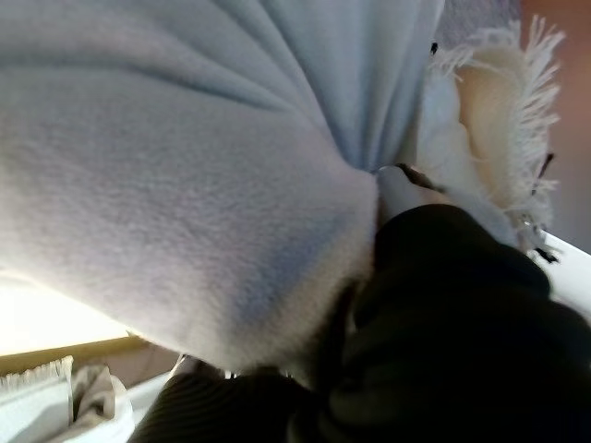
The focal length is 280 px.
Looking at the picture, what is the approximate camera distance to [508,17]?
481 mm

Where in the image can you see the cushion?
(185, 157)
